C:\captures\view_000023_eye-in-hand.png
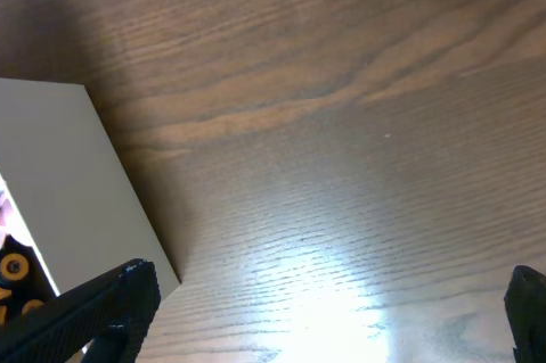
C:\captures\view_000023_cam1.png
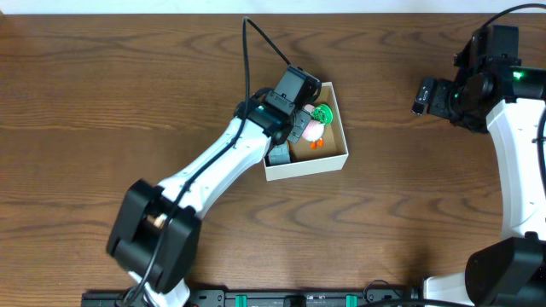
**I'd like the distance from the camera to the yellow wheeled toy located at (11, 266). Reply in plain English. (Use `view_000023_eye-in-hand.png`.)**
The yellow wheeled toy located at (11, 266) sits about 10.7 inches away.

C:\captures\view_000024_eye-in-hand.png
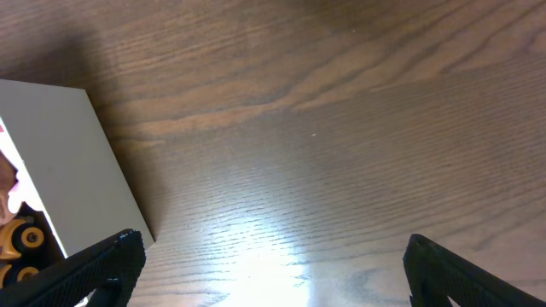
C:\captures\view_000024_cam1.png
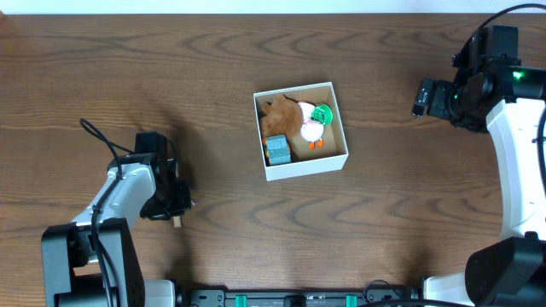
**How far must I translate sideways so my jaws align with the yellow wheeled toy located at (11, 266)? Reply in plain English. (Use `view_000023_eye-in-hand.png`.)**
That's 9.3 inches left.

